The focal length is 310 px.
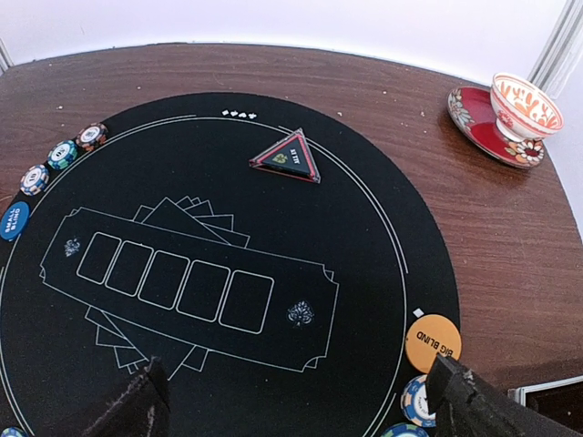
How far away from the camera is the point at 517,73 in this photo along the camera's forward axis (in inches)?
16.48

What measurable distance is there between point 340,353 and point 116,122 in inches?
14.09

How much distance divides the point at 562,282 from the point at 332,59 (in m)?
0.425

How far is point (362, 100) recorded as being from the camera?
36.8 cm

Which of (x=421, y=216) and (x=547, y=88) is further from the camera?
(x=547, y=88)

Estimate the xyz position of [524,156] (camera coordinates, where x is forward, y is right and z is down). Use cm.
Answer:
(32.5, 30.0, -7.9)

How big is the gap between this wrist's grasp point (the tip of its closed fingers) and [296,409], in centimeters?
12.3

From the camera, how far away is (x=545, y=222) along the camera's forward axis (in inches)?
11.11

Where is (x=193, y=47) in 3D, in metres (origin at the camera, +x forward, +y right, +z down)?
(0.434, -0.167, -0.274)

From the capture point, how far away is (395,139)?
1.089ft

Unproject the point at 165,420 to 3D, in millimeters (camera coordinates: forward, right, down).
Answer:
(84, -45, 70)

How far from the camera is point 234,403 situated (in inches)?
7.30

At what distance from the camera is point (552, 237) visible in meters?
0.272

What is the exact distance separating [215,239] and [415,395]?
19.8 centimetres

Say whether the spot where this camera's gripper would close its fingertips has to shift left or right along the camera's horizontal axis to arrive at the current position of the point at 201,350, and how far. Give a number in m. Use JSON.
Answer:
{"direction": "left", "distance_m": 0.070}

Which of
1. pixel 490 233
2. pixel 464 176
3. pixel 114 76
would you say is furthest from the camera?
pixel 114 76

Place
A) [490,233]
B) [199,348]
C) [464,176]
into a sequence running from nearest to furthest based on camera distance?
[199,348], [490,233], [464,176]

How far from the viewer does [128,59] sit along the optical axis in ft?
1.378

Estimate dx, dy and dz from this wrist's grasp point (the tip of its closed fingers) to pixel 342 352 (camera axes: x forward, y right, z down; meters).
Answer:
(0.117, 0.033, 0.045)

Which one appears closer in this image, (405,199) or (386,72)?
(405,199)

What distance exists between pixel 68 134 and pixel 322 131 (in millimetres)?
329

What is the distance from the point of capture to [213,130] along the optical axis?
0.323 meters

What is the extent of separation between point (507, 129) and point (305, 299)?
1.131 ft

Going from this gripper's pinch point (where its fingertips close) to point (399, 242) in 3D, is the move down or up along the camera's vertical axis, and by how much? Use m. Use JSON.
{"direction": "up", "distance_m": 0.031}

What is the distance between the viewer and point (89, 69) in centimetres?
41.1

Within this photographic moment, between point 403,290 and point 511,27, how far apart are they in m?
0.468

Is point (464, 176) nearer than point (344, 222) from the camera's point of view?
No
